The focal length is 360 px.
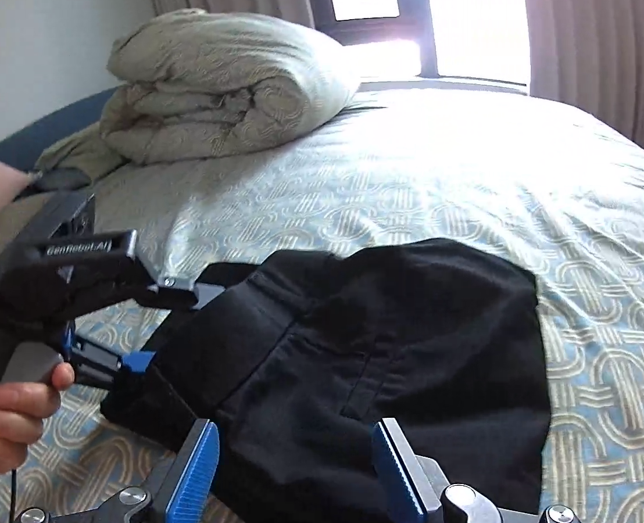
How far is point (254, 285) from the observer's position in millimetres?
225

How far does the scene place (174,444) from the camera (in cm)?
16.7

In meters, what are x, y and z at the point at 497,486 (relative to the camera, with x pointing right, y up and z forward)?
(0.077, -0.089, 0.116)

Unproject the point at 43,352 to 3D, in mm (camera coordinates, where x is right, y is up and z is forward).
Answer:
(-147, -41, 144)

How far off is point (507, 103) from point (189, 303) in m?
1.140

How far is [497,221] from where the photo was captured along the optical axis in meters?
0.340

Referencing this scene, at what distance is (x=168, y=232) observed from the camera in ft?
1.413

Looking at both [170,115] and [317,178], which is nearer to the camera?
[317,178]

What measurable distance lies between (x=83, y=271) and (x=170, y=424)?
0.095 meters

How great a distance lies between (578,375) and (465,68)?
2.306m

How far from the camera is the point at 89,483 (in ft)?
0.495

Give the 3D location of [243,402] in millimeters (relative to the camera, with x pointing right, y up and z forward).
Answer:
(-38, -68, 161)

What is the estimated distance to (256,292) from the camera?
22.0cm

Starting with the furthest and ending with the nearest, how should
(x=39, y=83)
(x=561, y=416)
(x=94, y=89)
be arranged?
(x=94, y=89), (x=39, y=83), (x=561, y=416)

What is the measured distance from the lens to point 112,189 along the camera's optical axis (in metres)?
0.727

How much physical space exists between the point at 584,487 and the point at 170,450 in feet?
0.763

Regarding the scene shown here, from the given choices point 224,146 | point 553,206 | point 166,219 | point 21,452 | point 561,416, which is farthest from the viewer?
point 224,146

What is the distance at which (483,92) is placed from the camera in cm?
114.1

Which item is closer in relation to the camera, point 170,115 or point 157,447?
point 157,447

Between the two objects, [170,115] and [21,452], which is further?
[170,115]

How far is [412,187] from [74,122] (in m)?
1.424

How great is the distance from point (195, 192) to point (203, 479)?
0.522 metres

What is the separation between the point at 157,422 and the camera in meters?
0.171
